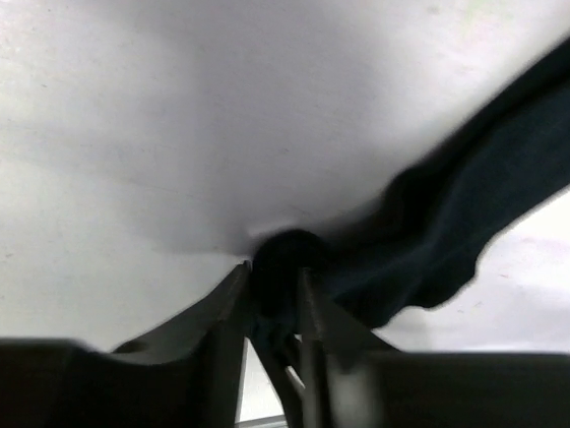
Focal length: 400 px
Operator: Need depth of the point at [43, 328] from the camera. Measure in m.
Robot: The point at [43, 328] sits about 0.155 m away.
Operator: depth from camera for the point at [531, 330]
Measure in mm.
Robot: Around 418 mm.
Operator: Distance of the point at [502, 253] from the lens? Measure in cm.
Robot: Depth: 23.9 cm.
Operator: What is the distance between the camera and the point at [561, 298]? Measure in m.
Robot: The point at [561, 298] sits about 0.358 m away.
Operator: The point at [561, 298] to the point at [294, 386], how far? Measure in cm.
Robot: Somewhere around 31.3 cm.
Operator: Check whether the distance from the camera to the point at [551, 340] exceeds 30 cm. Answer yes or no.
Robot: yes
